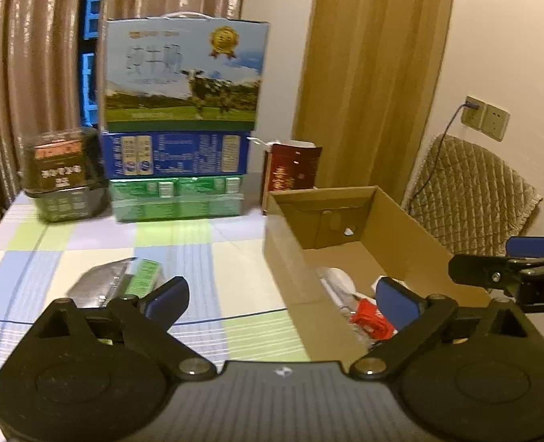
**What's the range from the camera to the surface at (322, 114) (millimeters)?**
It's roughly 776 millimeters from the lens.

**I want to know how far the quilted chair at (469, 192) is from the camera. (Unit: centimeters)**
It's about 73.1 centimeters away.

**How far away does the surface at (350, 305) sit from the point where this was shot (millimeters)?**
About 452 millimeters from the camera.

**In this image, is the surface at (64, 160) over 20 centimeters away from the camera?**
yep

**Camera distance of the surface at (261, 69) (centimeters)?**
The surface at (261, 69) sits about 46.5 centimeters away.

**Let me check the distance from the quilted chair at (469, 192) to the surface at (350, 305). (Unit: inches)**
Just about 22.3 inches.

